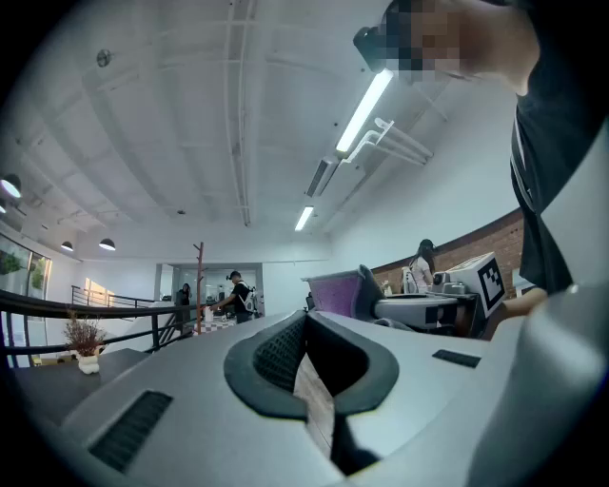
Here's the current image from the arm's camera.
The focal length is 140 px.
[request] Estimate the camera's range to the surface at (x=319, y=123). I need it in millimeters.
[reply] 1942 millimeters
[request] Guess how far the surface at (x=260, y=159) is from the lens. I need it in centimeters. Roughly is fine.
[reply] 253 centimeters
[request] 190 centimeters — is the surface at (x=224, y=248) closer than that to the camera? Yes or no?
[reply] No
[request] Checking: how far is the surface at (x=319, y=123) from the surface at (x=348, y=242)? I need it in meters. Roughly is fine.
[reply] 3.22 meters
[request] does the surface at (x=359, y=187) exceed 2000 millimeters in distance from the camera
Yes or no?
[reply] Yes
